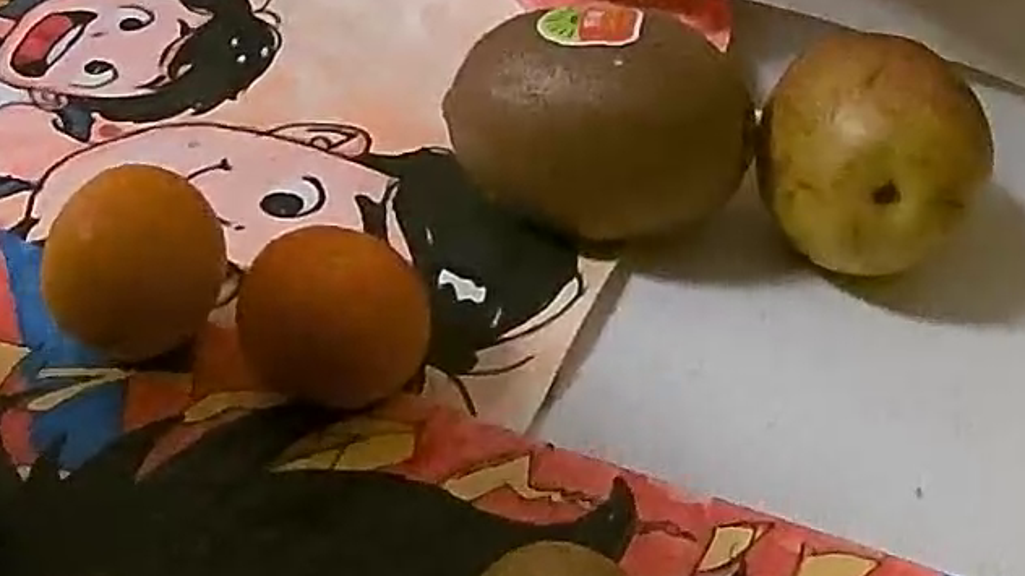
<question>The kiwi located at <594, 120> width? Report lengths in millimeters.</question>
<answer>about 63 millimeters</answer>
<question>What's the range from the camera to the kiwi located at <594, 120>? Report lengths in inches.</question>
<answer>about 9 inches</answer>
